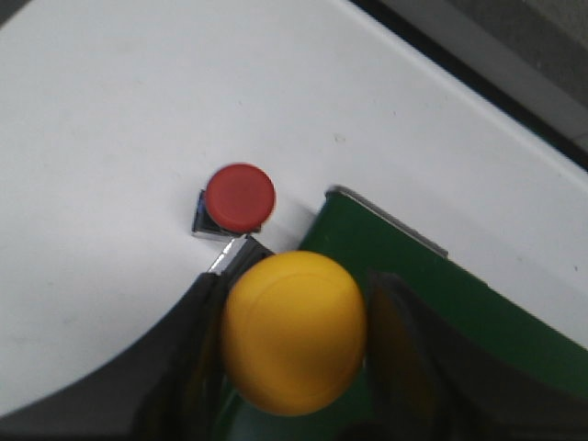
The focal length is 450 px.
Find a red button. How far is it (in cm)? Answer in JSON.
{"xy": [240, 195], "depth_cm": 23.8}
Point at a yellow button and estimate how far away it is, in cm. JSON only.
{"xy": [292, 331], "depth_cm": 10.4}
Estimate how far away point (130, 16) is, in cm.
32.5
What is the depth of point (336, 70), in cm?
36.3
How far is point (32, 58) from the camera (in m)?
0.30
